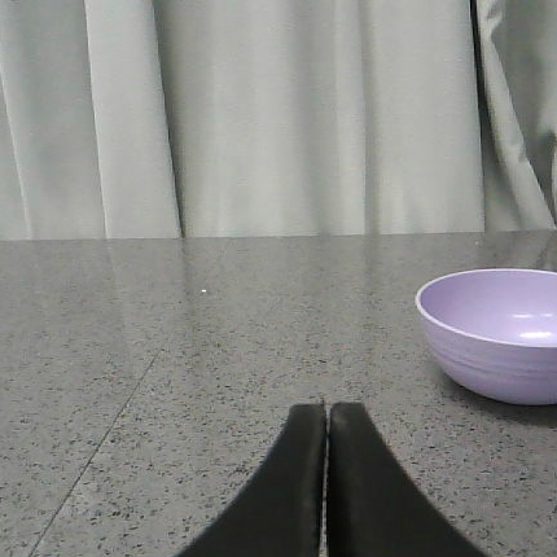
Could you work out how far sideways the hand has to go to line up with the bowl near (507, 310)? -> right by 13.1 centimetres
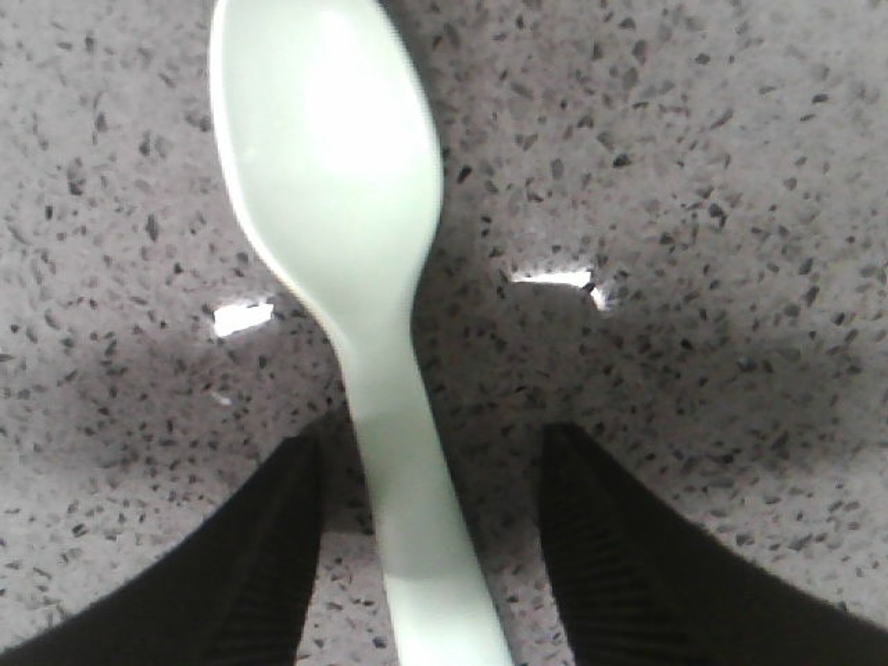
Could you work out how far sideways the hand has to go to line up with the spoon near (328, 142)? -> left by 1.5 centimetres
